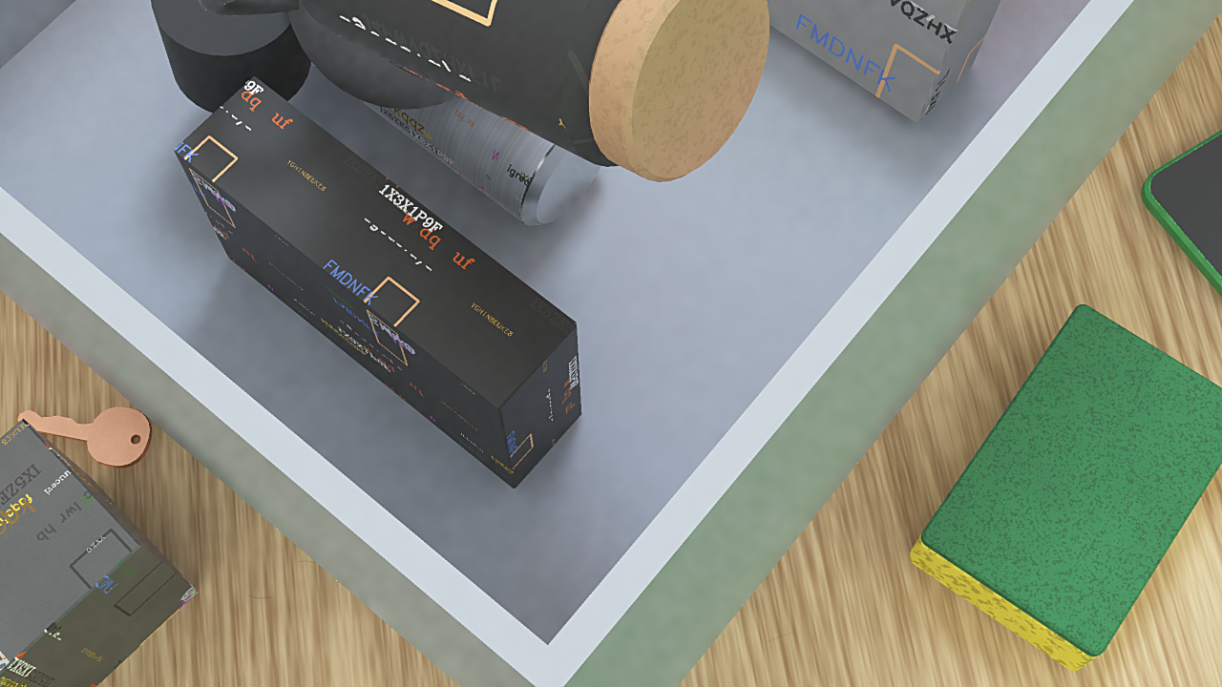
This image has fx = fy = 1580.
The box @ <387, 281> sits 0.543 metres from the camera.
The camera sees the sponge @ <1078, 489> at a depth of 0.567 metres.
The range from the camera to the point at <335, 287> is 0.553 metres.
The camera is separated from the key @ <102, 434> by 0.617 metres.
